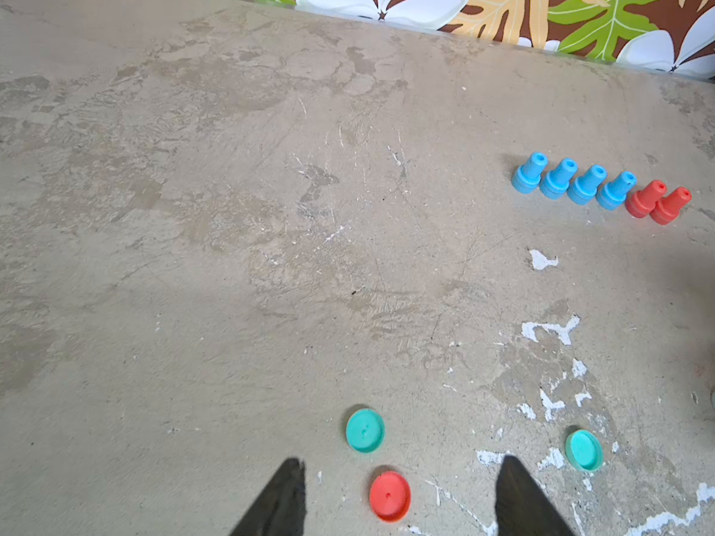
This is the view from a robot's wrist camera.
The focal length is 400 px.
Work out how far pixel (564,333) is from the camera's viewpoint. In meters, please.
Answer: 0.331 meters
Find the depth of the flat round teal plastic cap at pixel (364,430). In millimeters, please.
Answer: 275 millimeters
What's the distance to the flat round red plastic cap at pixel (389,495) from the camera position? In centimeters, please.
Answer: 26.0 centimeters
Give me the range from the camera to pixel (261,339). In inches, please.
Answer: 11.7 inches
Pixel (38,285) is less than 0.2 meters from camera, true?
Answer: No
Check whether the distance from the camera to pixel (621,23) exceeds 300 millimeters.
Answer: Yes
